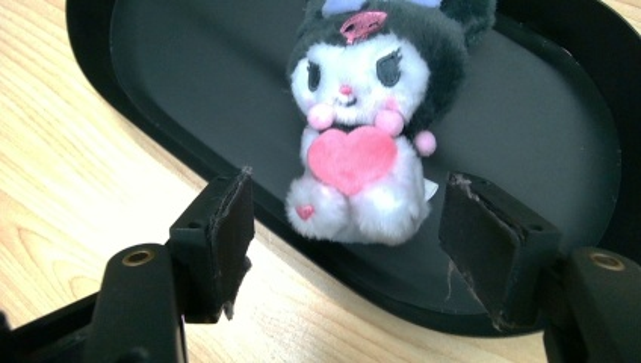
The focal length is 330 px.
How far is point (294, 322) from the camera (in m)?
0.159
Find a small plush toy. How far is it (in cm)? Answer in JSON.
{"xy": [377, 67], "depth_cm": 11.9}
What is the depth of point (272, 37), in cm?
18.1
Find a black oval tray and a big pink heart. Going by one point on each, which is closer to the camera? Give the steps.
Black oval tray: at (183, 59), depth ≈ 18.7 cm
Big pink heart: at (349, 158), depth ≈ 11.4 cm
Compare the depths: 11.4 < 18.7
Answer: big pink heart
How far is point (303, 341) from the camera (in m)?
0.157
